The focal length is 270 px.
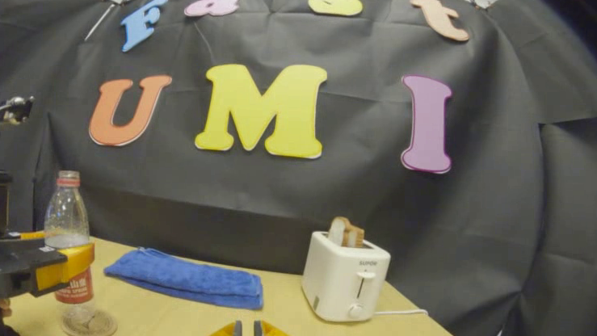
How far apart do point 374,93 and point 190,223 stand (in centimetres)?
65.5

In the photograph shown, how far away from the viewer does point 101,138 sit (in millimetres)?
716

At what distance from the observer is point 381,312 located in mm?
455

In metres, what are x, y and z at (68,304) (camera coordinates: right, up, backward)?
(-0.298, -0.193, -0.192)

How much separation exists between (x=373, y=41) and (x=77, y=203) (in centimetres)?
87.6

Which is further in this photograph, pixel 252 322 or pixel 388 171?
pixel 388 171

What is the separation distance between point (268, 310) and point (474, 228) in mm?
580

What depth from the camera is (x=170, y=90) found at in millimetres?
751

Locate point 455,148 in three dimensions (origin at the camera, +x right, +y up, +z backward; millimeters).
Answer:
(421, 77, -604)

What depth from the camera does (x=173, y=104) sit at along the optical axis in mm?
736

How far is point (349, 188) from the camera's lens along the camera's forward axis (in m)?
0.645

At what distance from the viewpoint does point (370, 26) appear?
0.738 m

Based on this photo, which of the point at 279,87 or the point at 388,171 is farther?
the point at 279,87

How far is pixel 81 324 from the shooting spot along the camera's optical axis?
205 mm

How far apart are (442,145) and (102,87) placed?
118.3 centimetres

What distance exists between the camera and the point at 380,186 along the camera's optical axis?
2.088 ft

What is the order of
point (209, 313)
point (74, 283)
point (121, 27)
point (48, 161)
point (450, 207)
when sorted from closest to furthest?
1. point (74, 283)
2. point (209, 313)
3. point (450, 207)
4. point (48, 161)
5. point (121, 27)

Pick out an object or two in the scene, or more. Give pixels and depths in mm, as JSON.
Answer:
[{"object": "folded blue cloth", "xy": [189, 279], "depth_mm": 468}, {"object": "white toaster", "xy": [345, 279], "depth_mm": 406}]
